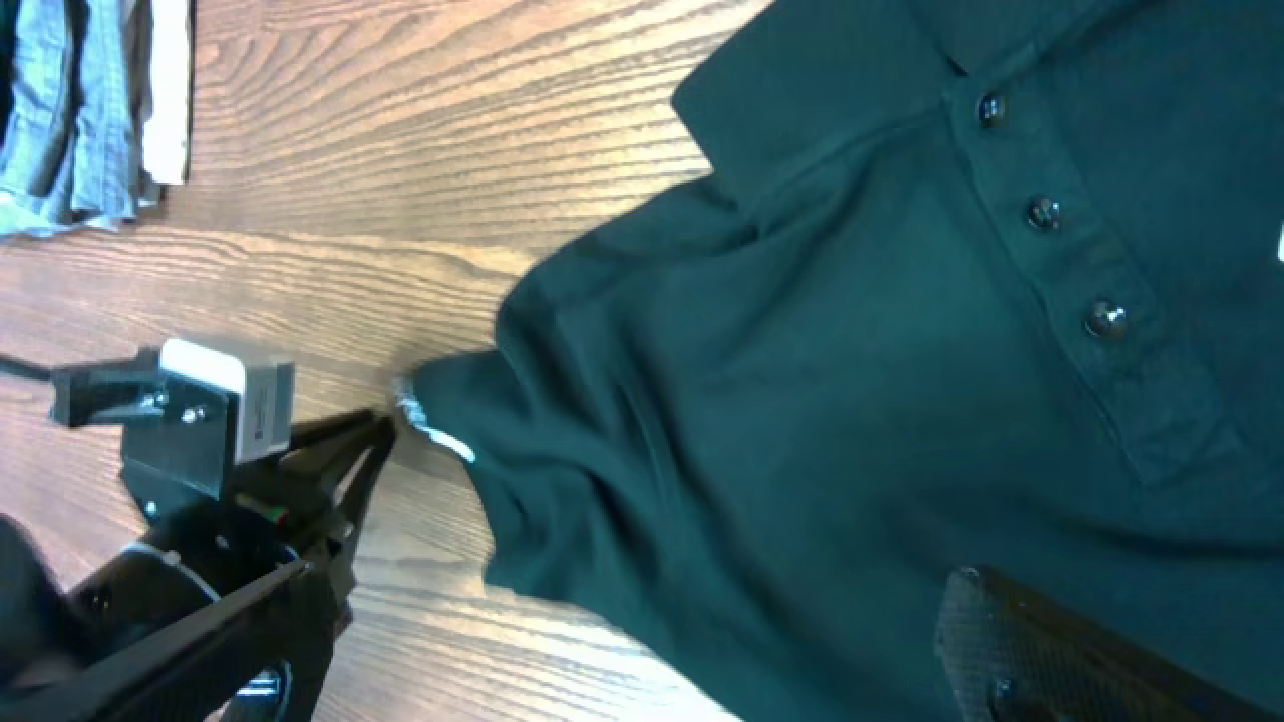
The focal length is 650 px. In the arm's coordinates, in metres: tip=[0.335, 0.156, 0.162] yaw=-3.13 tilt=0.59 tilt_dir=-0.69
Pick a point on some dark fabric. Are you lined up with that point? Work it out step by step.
Dark fabric: at (799, 408)
Going straight down, the gripper lands at: (844, 427)
Offset right in the picture ~ -0.017 m
Offset up in the picture ~ 0.006 m
Picture right, in the arm's axes = (cos(yaw), sin(yaw)) = (cos(-3.13), sin(-3.13)) = (-1.000, -0.012)
Picture up, in the arm's axes = (-sin(yaw), cos(yaw)) = (0.012, -1.000)
Move = offset right * picture right + offset up * picture up = -0.017 * (-1.000, -0.012) + 0.006 * (0.012, -1.000) = (0.017, -0.006) m
Goal = tip + move = (0.335, 0.156) + (0.017, -0.006) = (0.352, 0.150) m
Length of the move = sqrt(0.017**2 + (-0.006)**2) = 0.018 m
Lined up (within 0.02 m)? 0.018 < 0.02, so yes
